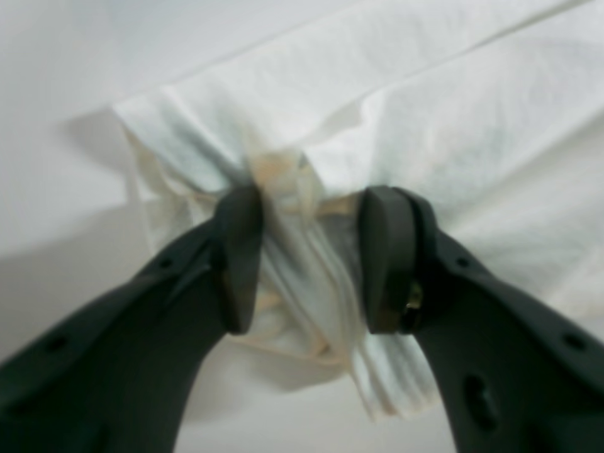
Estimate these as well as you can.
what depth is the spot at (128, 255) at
12.8 centimeters

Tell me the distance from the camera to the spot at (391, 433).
14.3 centimeters

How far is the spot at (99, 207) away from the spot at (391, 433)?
14.6 centimeters

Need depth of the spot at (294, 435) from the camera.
14.4 centimeters

